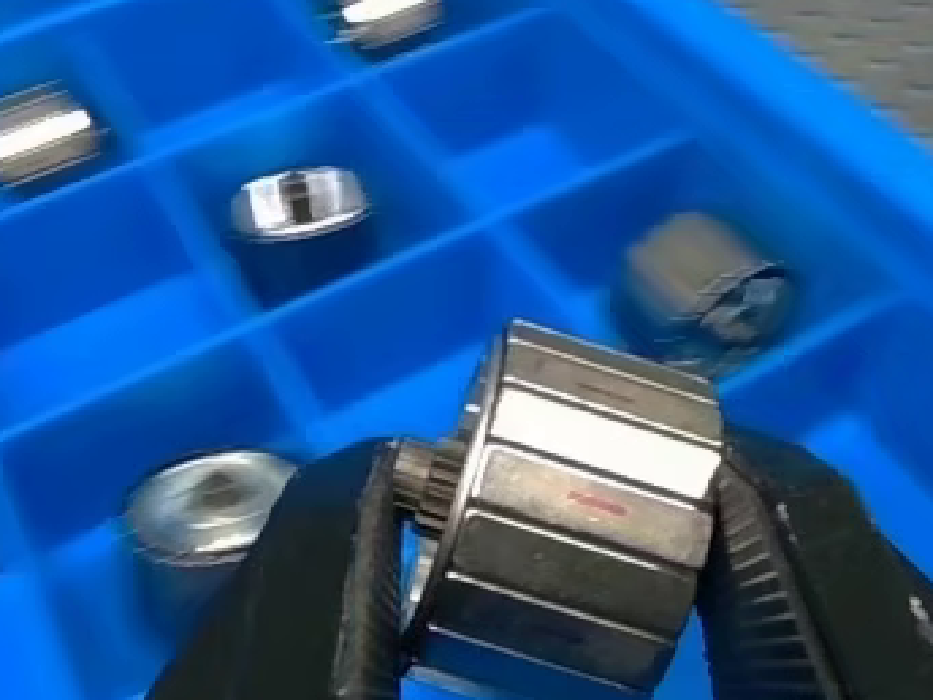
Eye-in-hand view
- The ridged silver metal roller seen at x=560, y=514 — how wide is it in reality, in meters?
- I'd estimate 0.026 m.
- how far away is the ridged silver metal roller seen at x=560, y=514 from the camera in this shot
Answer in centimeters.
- Roughly 8.6 cm.
